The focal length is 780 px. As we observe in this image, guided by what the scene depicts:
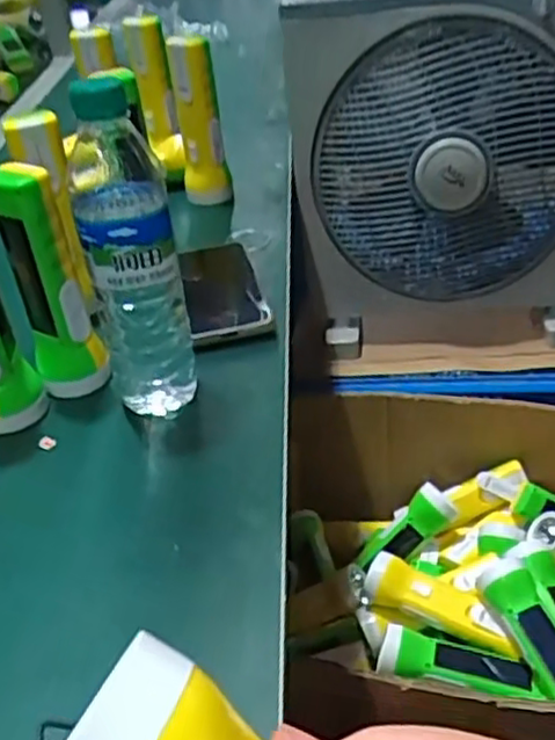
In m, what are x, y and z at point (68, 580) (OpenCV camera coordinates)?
(-0.120, 0.121, 0.451)

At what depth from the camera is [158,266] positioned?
0.501 m

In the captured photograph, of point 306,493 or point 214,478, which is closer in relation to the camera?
point 214,478

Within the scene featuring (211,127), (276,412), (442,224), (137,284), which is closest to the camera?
(137,284)

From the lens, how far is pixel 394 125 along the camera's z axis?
2.977ft

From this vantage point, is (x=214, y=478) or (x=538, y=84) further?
(x=538, y=84)

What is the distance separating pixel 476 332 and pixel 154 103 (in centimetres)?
48.3

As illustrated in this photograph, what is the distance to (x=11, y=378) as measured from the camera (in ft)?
1.831

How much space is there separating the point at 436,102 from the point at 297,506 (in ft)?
1.728

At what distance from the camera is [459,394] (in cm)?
95.3

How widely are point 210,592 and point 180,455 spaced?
0.407 feet

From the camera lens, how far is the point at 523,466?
955mm

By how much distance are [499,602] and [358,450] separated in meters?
0.319

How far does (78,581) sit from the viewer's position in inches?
17.70

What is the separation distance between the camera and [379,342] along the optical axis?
102.0 centimetres

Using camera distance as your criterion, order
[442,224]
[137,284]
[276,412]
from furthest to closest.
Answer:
[442,224] > [276,412] > [137,284]

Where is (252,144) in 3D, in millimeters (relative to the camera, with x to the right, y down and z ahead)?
(-30, -273, 962)

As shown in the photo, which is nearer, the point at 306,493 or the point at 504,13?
the point at 504,13

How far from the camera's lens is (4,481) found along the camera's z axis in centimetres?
52.5

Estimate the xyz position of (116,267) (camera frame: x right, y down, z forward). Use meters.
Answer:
(-0.100, -0.064, 0.496)

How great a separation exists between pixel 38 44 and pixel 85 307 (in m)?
1.254

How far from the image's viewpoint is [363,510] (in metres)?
1.025

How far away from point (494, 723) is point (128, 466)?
367 millimetres
